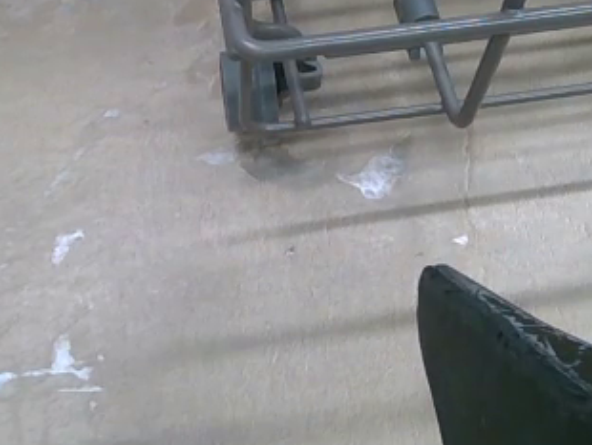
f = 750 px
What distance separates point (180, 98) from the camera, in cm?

About 26 cm.

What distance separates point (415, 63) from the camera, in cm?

About 27 cm.

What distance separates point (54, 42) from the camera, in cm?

About 27 cm.

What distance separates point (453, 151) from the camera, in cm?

About 26 cm.

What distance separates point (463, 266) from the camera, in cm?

About 24 cm.

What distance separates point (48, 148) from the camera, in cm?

About 25 cm.

